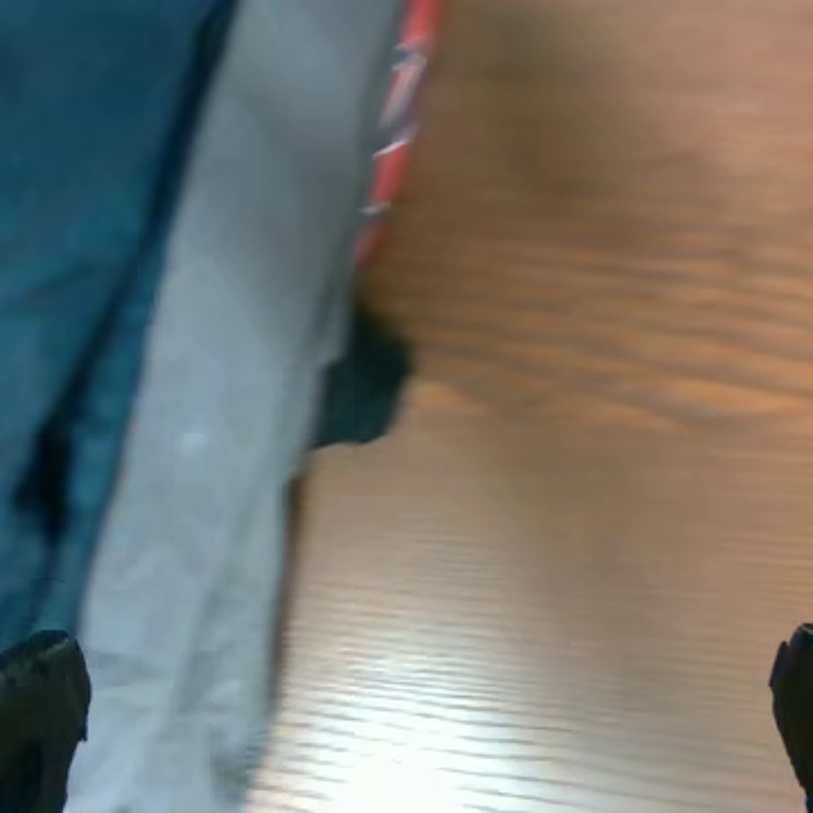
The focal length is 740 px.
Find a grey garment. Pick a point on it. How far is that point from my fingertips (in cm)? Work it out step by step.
Where the fingertips would meet: at (426, 667), depth ~ 9.5 cm
Grey garment: at (249, 330), depth ~ 26.3 cm
Ahead = object depth - fingertip depth = 26.3 - 9.5 = 16.8 cm
Right of the fingertips ~ -6.5 cm
Down from the fingertips ~ -6.1 cm
Total distance = sqrt(ahead**2 + right**2 + down**2) = sqrt(16.8**2 + (-6.5)**2 + (-6.1)**2) = 19.0 cm
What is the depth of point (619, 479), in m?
0.29
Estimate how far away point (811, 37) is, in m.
0.31
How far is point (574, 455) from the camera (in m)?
0.29
